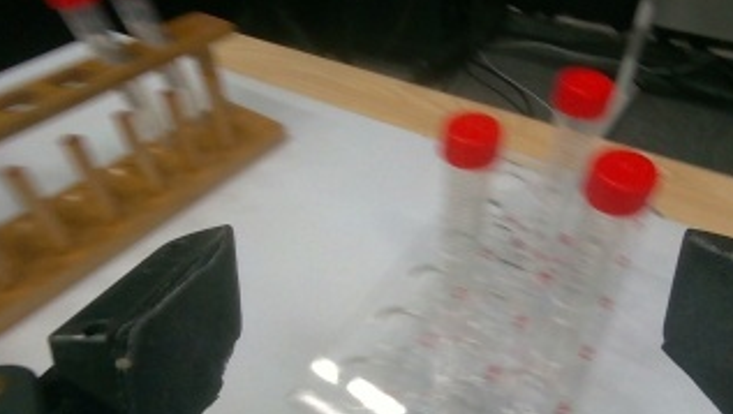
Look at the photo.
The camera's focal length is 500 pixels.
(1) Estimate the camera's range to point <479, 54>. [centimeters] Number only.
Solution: 179.5
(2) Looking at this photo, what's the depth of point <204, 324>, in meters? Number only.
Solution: 0.080
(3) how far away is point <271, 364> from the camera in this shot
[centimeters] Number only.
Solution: 24.8
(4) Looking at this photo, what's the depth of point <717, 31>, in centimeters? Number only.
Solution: 132.9
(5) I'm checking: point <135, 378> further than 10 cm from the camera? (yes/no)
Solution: No.
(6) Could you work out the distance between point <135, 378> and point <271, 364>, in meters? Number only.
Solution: 0.195
